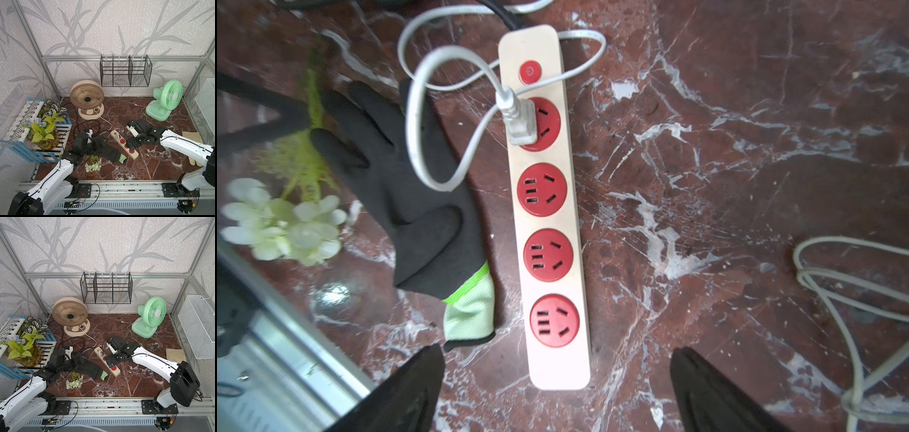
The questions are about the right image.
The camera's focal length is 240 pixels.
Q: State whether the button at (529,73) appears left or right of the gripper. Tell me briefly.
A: Left, that's it.
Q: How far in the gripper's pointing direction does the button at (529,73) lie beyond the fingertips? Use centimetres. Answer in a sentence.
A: I'd say 14.0 centimeters.
